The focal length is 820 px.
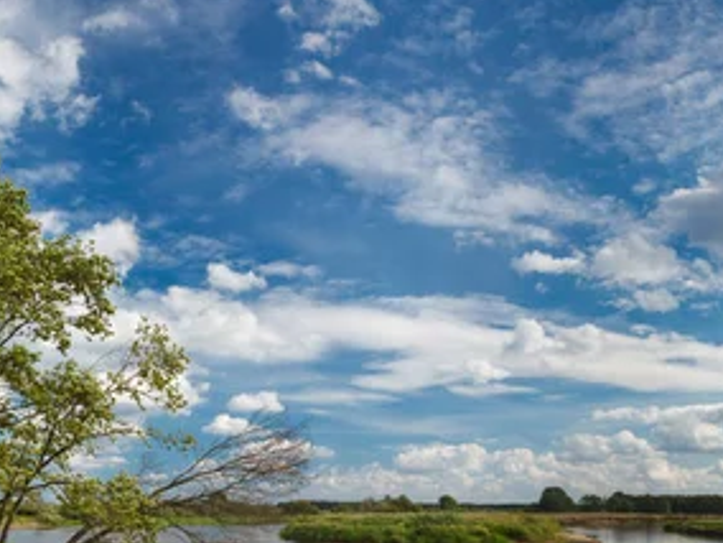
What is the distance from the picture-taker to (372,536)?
67571 millimetres

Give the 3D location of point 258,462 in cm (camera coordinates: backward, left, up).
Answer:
(-3554, 446, -841)

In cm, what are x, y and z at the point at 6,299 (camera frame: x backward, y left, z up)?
(-3143, 1311, -116)

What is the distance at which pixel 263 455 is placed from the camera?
35621mm

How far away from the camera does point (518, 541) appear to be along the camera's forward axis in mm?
68607

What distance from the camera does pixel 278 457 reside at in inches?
1405

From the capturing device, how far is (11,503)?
32957 millimetres

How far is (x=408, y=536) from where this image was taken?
65.4 metres

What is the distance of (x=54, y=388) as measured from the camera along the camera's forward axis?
1209 inches

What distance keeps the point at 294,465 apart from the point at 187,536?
17.5 ft

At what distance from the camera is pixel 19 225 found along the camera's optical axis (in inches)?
1357

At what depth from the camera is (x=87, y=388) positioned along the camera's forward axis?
101 ft

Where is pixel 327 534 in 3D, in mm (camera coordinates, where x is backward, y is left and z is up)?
(-72415, 3046, -23785)
